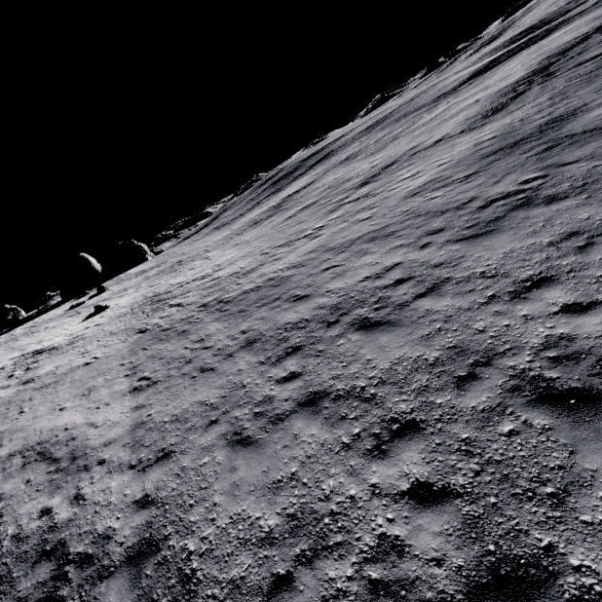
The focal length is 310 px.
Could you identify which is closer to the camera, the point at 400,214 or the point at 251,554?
the point at 251,554

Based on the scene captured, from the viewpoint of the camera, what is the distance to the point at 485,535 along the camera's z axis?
11.8 ft

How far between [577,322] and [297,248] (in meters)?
13.7

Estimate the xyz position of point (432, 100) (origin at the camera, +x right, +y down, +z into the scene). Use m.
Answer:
(18.11, -27.49, 42.75)

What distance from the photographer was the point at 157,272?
149 ft

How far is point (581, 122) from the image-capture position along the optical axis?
11.8m

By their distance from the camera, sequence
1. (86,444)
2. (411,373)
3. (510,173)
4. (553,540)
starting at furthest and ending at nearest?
(510,173), (86,444), (411,373), (553,540)

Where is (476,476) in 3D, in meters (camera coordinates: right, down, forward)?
(2.32, 2.32, 4.11)

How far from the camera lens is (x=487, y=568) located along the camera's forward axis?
3378 millimetres

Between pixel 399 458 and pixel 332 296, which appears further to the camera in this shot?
pixel 332 296

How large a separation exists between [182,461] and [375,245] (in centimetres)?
946

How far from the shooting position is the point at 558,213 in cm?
783

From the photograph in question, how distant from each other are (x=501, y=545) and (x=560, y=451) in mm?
1386

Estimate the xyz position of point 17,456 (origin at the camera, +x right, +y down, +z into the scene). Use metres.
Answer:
(-9.52, 5.20, 10.47)

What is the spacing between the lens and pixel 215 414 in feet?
26.2

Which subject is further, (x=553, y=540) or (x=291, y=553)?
(x=291, y=553)

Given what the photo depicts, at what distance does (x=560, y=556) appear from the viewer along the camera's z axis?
318 centimetres

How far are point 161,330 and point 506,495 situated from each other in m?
15.6

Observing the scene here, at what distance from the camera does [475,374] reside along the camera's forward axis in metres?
5.31

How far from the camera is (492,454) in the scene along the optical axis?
4229 millimetres

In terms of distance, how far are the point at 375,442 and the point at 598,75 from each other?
21549 mm

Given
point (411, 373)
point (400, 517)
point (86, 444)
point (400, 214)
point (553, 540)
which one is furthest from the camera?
point (400, 214)

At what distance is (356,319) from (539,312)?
4026 millimetres
